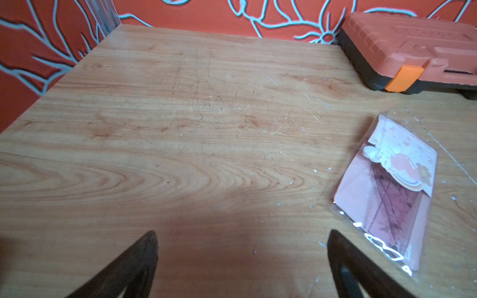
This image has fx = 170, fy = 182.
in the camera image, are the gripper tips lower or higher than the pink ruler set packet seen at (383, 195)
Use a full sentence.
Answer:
The gripper tips are lower in the camera image.
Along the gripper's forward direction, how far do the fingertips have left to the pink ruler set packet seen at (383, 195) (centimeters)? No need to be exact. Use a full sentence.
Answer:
The forward offset of the pink ruler set packet seen at (383, 195) from the gripper's fingertips along the gripper's pointing direction is 7cm.
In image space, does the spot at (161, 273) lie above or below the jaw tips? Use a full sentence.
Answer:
The spot at (161, 273) appears below the jaw tips in the camera image.
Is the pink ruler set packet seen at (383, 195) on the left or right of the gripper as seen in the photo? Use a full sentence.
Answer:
To center on the pink ruler set packet seen at (383, 195), the arm must translate right.
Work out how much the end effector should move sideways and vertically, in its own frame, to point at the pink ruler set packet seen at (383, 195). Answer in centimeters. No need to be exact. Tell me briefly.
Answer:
It's 15cm to the right and 4cm down.
